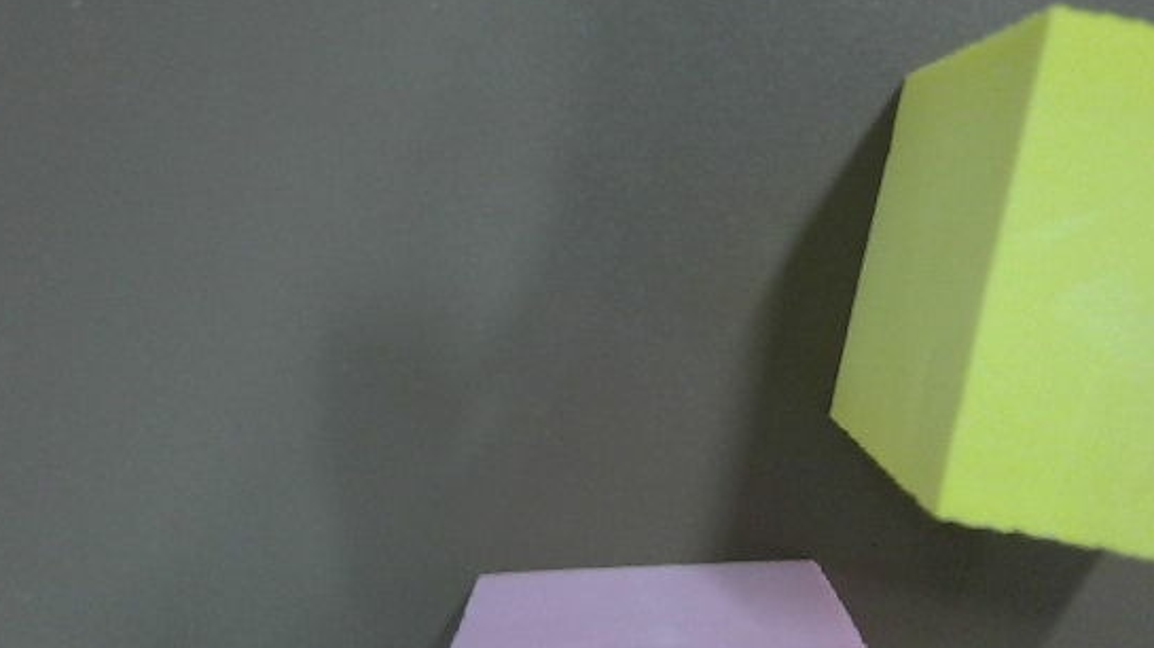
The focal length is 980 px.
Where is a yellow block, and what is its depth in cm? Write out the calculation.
Pixel: (1049, 373)
Edge pixels: (1036, 535), (1136, 21)
Apparent size = √((1136 - 1036)² + (535 - 21)²) = 524 px
Actual size ≈ 6.1 cm
Depth = focal length × actual size / apparent size = 980 × 6.1 / 524 = 11.4 cm
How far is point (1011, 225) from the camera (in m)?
0.12
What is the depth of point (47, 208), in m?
0.18
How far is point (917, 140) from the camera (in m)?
0.16
